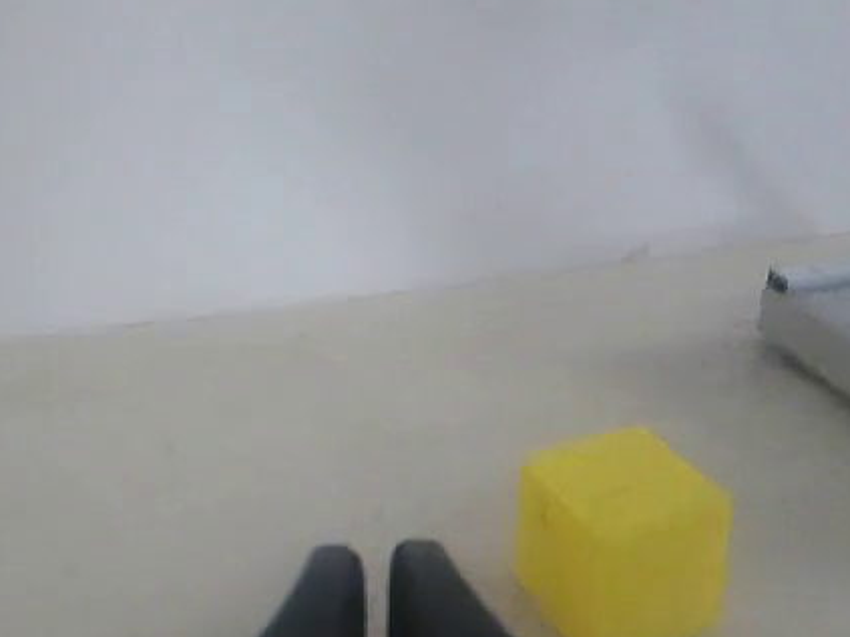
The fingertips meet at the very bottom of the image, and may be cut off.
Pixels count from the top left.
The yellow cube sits 0.27 metres from the gripper's fingertips.
